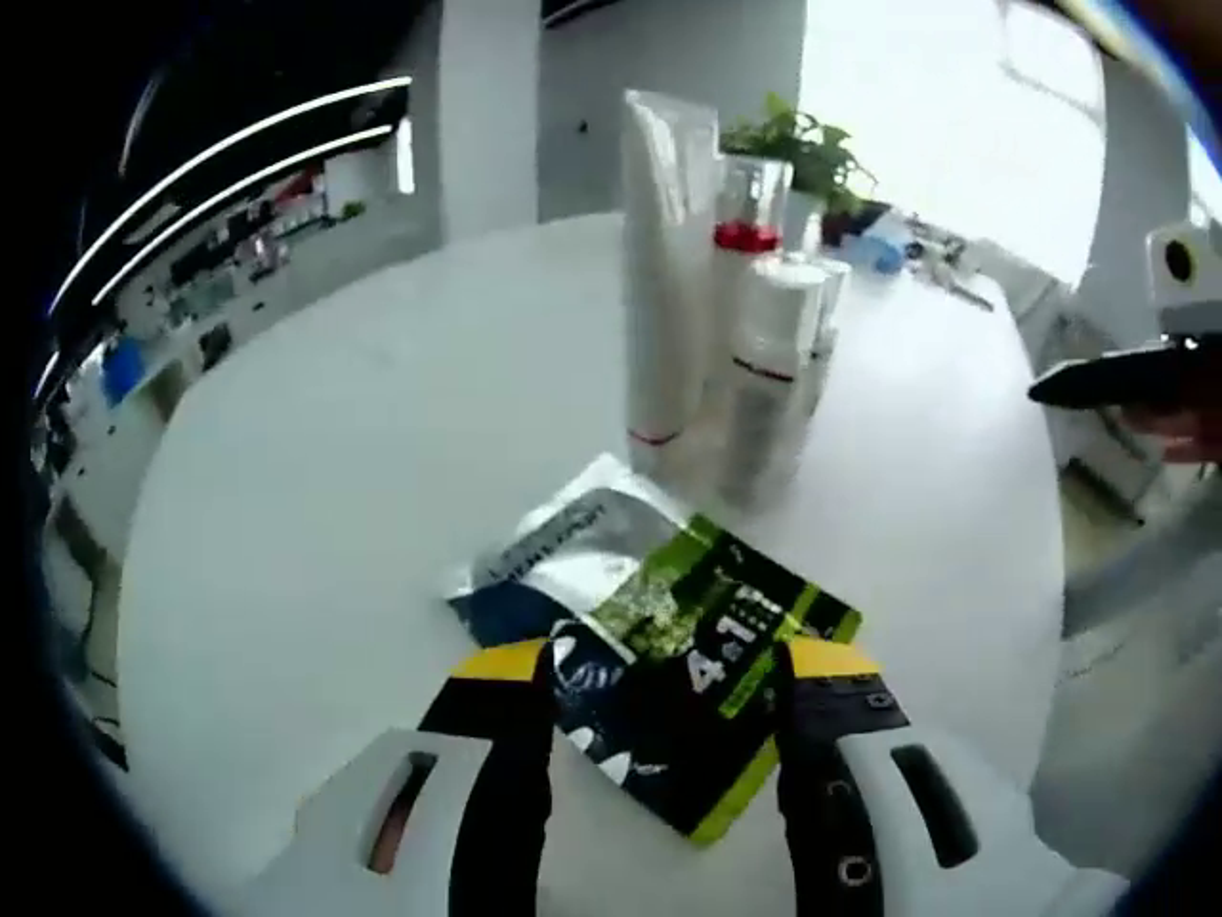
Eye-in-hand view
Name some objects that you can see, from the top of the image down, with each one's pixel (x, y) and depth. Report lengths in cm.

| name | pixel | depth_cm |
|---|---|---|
| green potted plant | [823, 170] | 66.2 |
| white squeeze tube | [671, 174] | 11.6 |
| white cosmetic bottle | [751, 201] | 15.7 |
| white cosmetic bottle | [821, 316] | 15.2 |
| white cosmetic bottle | [766, 419] | 16.6 |
| black green packet | [663, 625] | 15.7 |

